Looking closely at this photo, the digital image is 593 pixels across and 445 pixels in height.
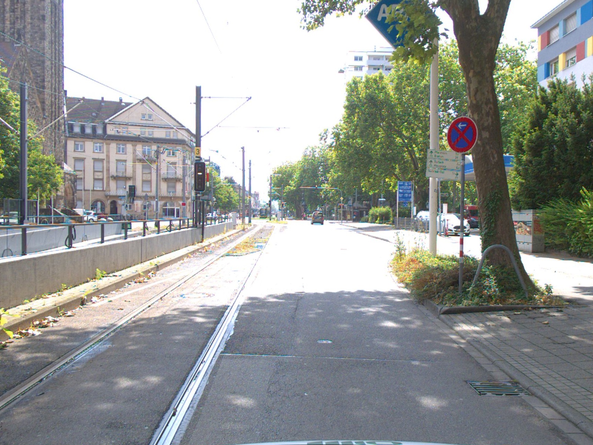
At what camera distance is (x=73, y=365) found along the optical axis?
6169mm

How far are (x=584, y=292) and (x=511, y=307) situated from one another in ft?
7.35

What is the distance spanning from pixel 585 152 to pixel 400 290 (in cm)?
1148

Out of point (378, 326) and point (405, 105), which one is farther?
point (405, 105)

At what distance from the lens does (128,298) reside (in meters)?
10.8

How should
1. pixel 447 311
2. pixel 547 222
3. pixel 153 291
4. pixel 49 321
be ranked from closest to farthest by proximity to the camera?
1. pixel 49 321
2. pixel 447 311
3. pixel 153 291
4. pixel 547 222

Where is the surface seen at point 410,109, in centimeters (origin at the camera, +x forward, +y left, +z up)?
(6837, -1313, 1235)

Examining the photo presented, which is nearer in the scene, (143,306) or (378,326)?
(378,326)

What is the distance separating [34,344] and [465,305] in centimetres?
614

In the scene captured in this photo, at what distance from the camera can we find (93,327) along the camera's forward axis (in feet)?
27.1

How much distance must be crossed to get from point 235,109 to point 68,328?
21.0 meters

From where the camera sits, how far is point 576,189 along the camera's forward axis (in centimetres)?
2037

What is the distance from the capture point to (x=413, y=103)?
65160 millimetres

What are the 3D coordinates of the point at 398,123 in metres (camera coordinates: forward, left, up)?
(67.82, -11.70, 10.77)

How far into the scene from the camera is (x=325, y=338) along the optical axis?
747cm

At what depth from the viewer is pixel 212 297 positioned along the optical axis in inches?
427

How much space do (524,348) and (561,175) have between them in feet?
54.4

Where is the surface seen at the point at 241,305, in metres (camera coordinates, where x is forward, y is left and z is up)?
(9.94, 0.92, -1.31)

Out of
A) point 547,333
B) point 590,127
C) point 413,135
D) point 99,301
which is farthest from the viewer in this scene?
point 413,135

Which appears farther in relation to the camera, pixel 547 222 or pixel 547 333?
pixel 547 222

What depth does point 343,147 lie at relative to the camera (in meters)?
72.5

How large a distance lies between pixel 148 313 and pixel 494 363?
5.17 metres

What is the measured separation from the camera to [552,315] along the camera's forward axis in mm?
8605
